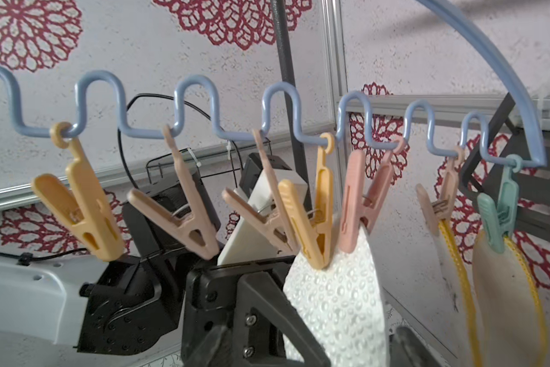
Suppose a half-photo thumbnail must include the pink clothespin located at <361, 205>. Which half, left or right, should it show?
Right

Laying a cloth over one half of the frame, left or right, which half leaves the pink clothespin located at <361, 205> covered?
Right

